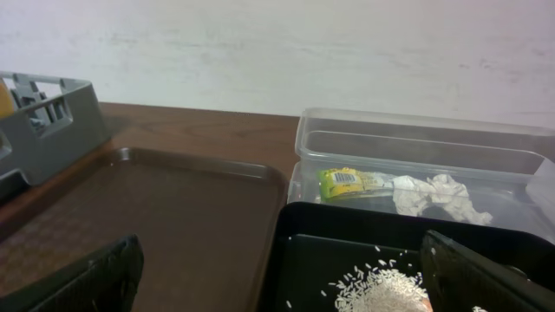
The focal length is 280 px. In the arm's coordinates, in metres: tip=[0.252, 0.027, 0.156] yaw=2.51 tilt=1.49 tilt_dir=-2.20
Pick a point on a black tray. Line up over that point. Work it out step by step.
Black tray: at (328, 237)
Where the gripper would land: below the picture
Offset right in the picture ≈ 0.060 m
Offset up in the picture ≈ 0.167 m
Picture right, in the arm's axes = (cos(yaw), sin(yaw)) = (cos(2.51), sin(2.51)) = (-0.807, 0.590)
Picture up, in the arm's axes = (-sin(yaw), cos(yaw)) = (-0.590, -0.807)
Move = offset right × picture right + offset up × picture up = 0.060 × (-0.807, 0.590) + 0.167 × (-0.590, -0.807) = (-0.147, -0.099) m
New position = tip + move = (0.252, 0.027) + (-0.147, -0.099) = (0.105, -0.072) m
Length of the move = √((-0.147)² + (-0.099)²) = 0.177 m
Lined up already (within 0.02 m)? 0.177 ≥ 0.02, so no
